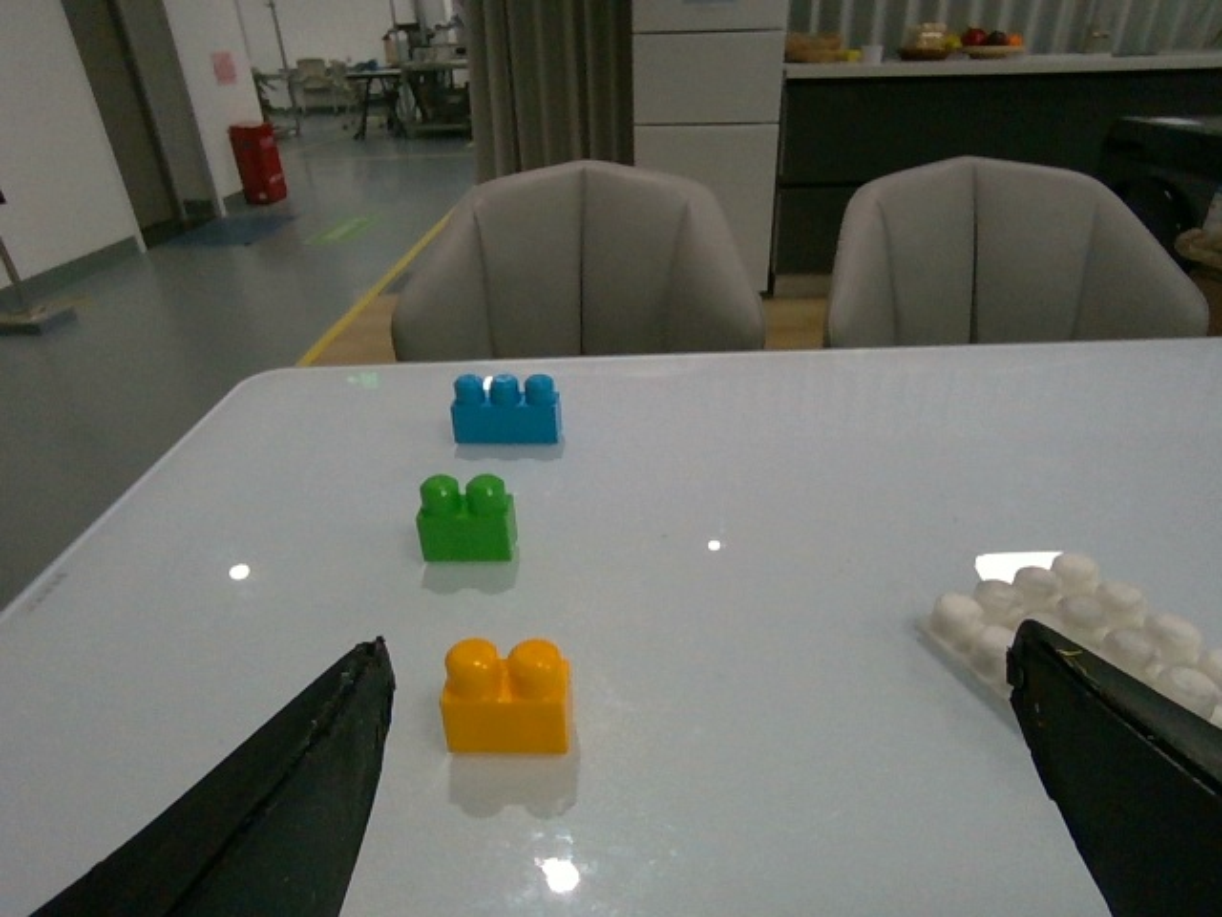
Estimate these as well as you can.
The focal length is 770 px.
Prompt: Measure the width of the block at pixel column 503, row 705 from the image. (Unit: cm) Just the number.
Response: 6.6

